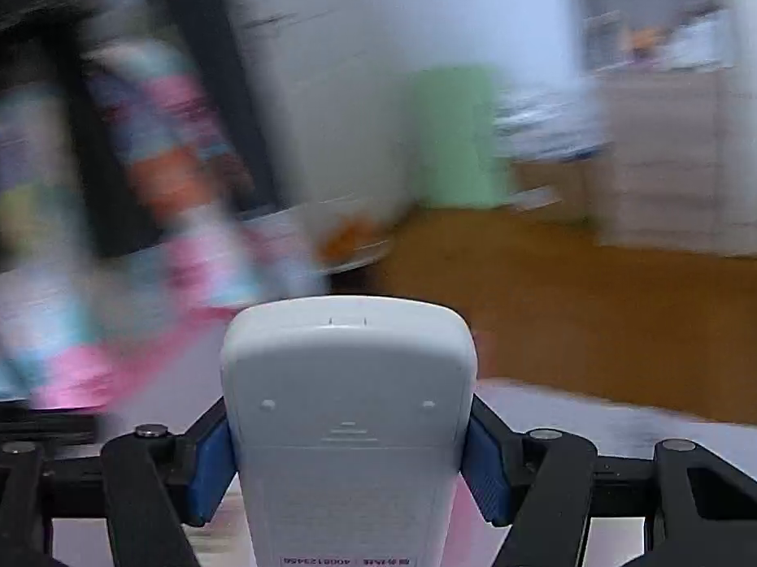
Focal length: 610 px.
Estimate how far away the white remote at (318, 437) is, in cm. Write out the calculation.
Physical size ≈ 4.6 cm
Opposite edges: (233, 439), (465, 435)
Size in the image = √((465 - 233)² + (439 - 435)²) = 232 px
Depth = focal length · physical size / size in the image = 610 · 4.6 / 232 = 12.1 cm
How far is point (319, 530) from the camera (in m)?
0.127
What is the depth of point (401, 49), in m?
2.402
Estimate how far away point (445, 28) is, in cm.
225.0
